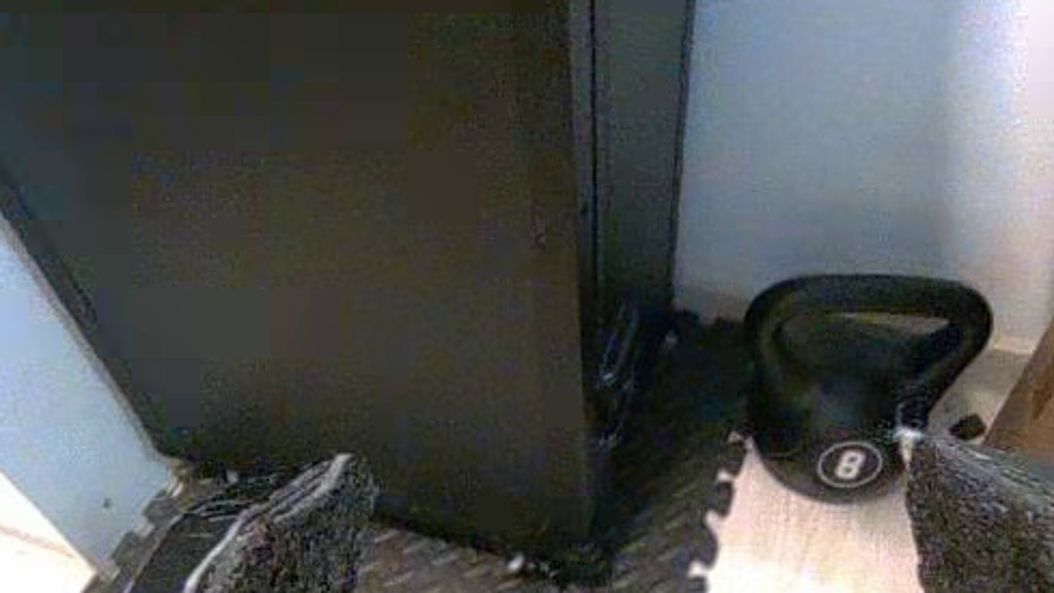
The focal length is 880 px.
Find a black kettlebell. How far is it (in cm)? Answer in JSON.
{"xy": [858, 393], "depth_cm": 88.2}
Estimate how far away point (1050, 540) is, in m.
0.077
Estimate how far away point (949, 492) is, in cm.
9.6
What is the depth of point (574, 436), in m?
0.689
